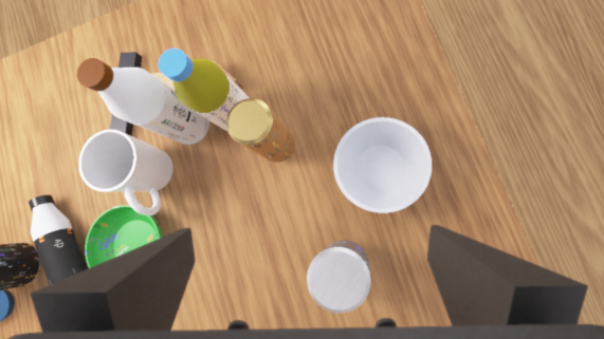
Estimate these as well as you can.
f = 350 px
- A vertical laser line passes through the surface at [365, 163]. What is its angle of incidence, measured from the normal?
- approx. 0 deg
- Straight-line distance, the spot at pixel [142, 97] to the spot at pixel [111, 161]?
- approx. 162 mm
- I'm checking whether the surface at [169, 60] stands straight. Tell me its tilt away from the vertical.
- approx. 90 deg
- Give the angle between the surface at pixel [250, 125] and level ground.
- approx. 0 deg
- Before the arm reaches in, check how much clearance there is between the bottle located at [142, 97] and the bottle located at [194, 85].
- approx. 17 mm
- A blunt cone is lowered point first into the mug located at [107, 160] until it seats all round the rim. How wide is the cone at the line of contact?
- approx. 74 mm
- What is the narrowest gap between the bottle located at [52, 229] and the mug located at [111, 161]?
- approx. 108 mm
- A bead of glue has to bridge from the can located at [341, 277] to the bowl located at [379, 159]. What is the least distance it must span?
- approx. 46 mm
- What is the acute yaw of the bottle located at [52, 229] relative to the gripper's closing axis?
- approx. 62 deg
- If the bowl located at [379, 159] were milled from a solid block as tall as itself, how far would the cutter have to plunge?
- approx. 42 mm
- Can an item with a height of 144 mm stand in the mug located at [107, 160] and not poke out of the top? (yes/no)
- no
